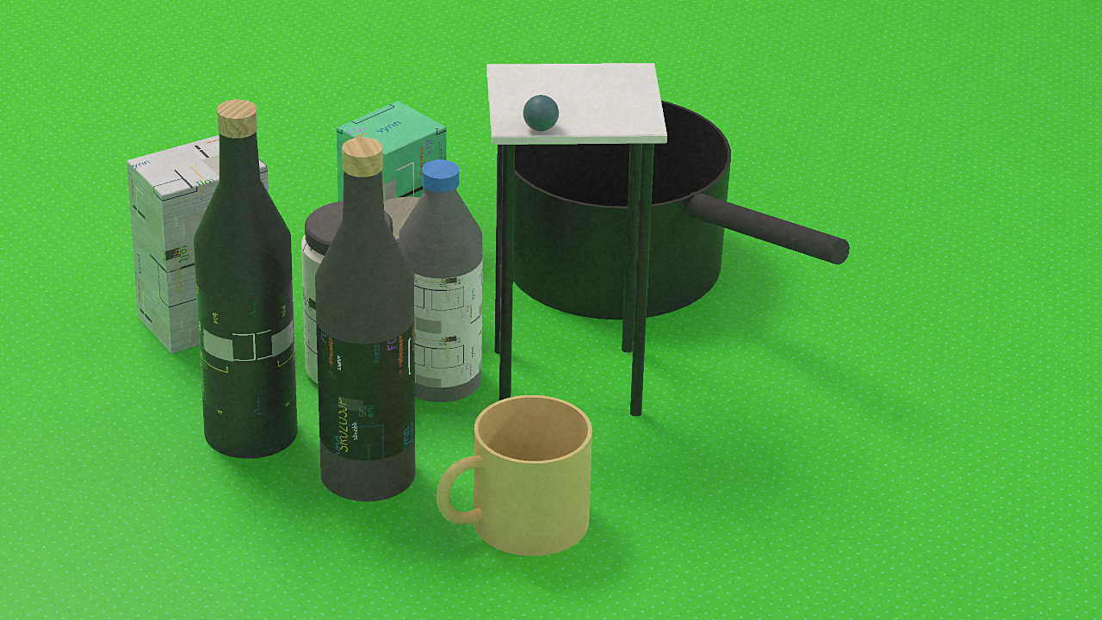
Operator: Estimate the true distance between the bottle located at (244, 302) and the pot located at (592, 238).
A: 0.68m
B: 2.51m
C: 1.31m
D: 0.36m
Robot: D
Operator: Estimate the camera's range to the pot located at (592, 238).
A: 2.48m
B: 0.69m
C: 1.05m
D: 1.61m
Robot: A
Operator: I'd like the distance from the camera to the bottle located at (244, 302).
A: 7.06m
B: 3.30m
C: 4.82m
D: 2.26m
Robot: D
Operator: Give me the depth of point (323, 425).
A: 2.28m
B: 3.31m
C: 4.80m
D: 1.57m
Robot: A
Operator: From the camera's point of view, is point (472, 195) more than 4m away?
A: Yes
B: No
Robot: B
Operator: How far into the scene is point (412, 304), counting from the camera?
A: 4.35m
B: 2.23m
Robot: B
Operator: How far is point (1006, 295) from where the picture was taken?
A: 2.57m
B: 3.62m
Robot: A
